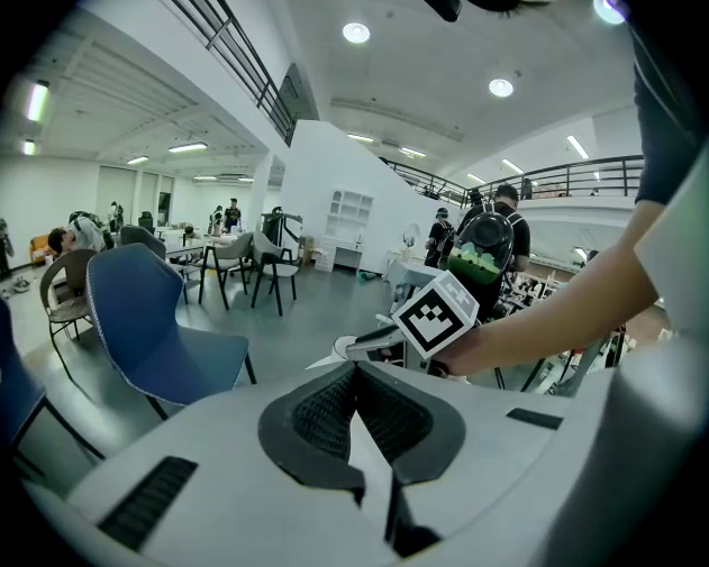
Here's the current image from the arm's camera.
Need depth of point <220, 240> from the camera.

3.06 meters

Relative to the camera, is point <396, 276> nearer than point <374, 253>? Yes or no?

yes

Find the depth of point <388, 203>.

4.68 meters

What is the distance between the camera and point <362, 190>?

4.51 meters

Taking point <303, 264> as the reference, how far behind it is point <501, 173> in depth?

1.99 meters

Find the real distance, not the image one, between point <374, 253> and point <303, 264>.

2.09 meters

